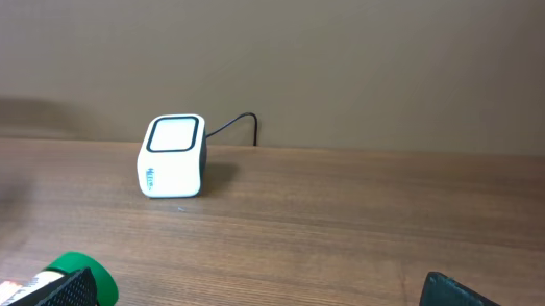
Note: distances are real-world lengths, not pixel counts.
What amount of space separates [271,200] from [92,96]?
0.443 m

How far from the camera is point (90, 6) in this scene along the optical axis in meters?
0.585

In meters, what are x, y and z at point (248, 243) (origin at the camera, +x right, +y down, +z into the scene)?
(-0.028, 0.106, 0.392)

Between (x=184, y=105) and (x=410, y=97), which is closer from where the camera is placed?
(x=410, y=97)

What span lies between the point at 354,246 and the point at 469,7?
15.49 inches

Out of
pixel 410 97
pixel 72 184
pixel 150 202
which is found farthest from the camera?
pixel 410 97

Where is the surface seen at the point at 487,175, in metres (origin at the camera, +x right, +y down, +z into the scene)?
(0.329, 0.035, 0.529)

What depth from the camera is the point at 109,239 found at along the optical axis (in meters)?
0.400

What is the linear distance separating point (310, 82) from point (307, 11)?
113mm

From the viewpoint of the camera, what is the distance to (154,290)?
0.326 metres

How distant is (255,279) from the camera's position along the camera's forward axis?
33.8 cm

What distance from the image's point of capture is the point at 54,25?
1.996ft

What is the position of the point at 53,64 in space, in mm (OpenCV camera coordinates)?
(-427, -174, 642)

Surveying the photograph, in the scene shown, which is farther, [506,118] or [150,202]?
[506,118]

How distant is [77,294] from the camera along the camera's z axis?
83 millimetres

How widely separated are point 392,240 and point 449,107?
29.9 cm

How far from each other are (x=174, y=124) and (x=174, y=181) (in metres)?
0.103

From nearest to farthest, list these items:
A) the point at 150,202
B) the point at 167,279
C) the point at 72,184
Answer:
the point at 167,279 → the point at 150,202 → the point at 72,184

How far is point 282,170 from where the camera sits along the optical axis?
0.558m

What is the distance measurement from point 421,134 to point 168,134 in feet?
1.406

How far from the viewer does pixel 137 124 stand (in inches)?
26.52

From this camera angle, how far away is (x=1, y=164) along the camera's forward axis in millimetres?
603
